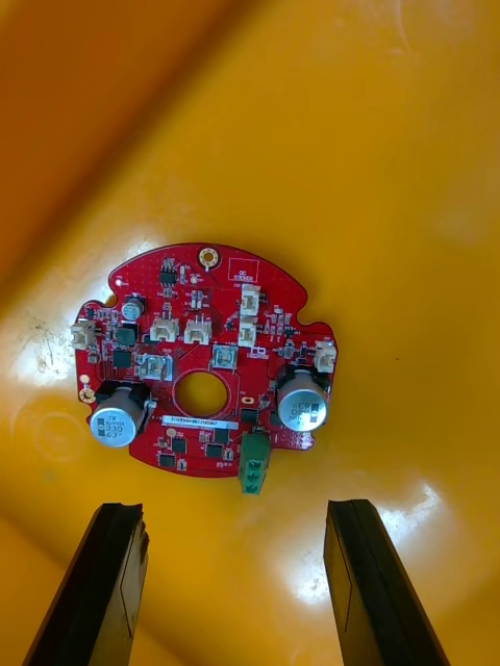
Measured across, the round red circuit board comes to 8.9 cm.
